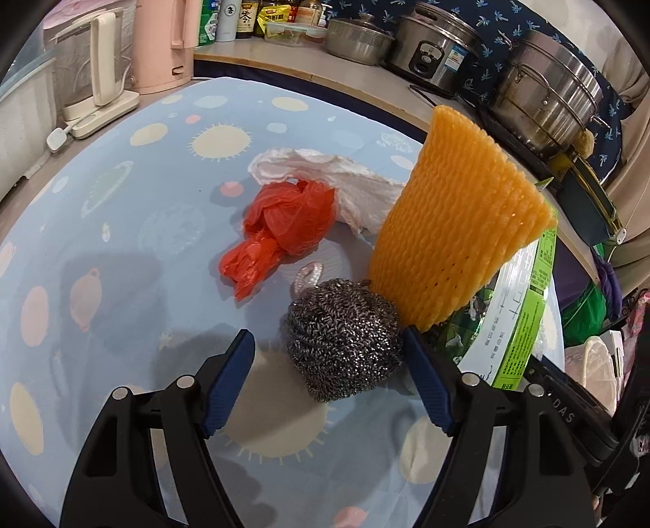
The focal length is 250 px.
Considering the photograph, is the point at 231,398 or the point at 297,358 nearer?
the point at 231,398

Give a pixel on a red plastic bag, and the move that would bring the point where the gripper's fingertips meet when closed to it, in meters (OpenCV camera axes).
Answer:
(284,231), offset (-0.023, -0.053, 0.008)

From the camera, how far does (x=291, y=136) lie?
0.25m

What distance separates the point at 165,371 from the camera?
10.7 cm

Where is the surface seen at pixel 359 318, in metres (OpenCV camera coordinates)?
(0.014, 0.023, 0.102)

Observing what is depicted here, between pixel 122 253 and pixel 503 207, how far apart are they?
211 mm

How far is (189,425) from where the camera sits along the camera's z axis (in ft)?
0.17

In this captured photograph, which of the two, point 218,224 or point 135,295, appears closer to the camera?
point 135,295

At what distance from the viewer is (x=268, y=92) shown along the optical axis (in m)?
0.31

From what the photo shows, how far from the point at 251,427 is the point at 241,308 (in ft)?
0.23

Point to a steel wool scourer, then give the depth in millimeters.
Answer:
[345,341], 97 millimeters

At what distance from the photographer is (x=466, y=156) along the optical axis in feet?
0.24

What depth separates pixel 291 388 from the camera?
12.4 centimetres

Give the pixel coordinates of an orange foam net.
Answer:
(447, 227)

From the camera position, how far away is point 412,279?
0.360 ft

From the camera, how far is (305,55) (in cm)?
43.6

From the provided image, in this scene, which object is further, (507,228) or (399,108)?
(399,108)

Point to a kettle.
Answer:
(97,68)

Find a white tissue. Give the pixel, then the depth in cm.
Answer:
[345,178], 14.7 cm

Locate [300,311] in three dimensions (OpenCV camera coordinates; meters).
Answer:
(-0.011, 0.021, 0.108)

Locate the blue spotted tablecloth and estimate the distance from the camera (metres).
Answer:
[121, 243], 0.135 metres

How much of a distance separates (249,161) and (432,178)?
6.90 inches

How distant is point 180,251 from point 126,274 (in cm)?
4.3
